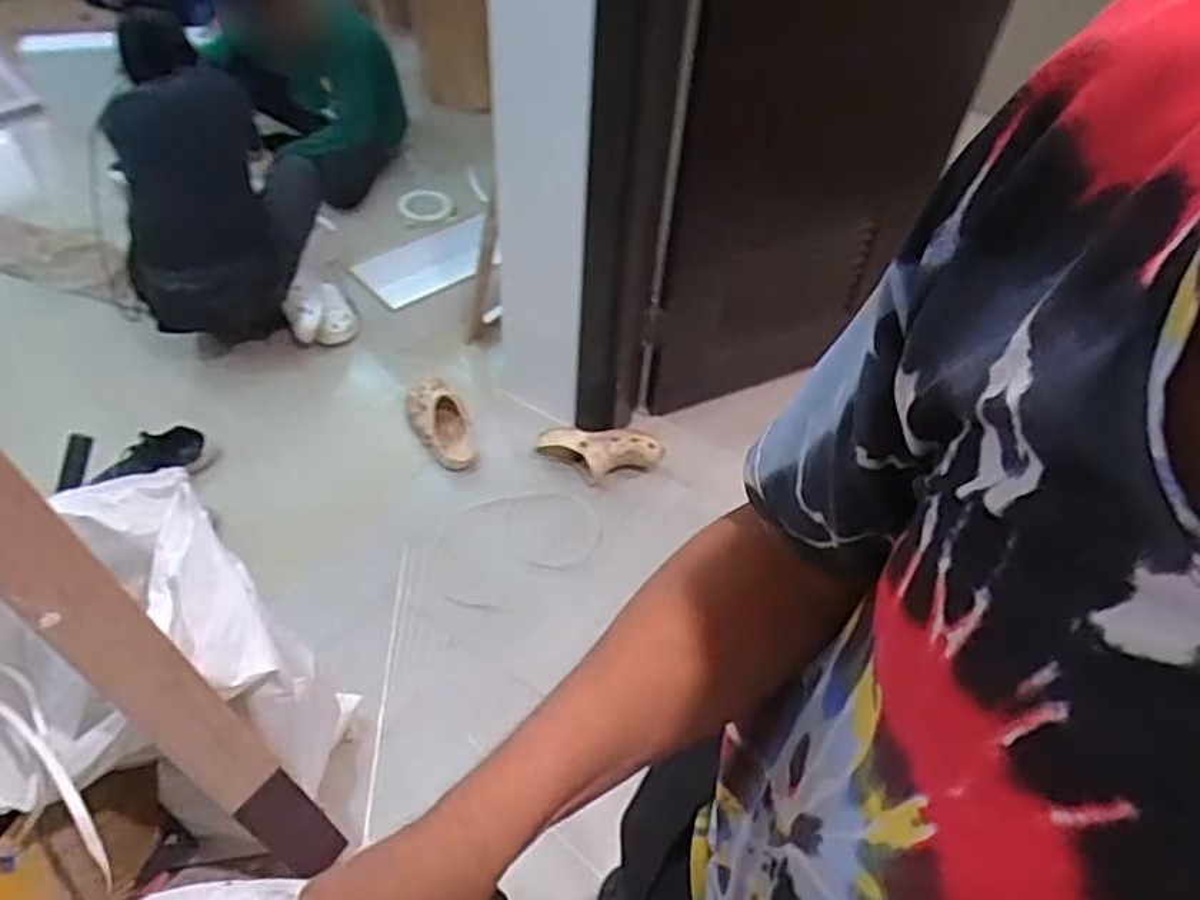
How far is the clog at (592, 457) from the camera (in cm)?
177.8
